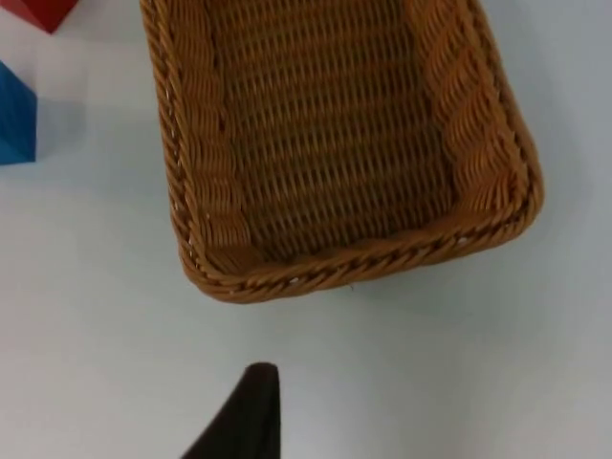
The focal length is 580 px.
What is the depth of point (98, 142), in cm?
38.7
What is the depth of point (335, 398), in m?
0.34
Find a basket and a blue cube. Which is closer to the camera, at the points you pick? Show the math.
Basket: pixel (336, 265), depth ≈ 29.3 cm
Blue cube: pixel (14, 119), depth ≈ 36.5 cm
Depths: 29.3 < 36.5
Answer: basket
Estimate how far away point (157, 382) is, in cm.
34.7
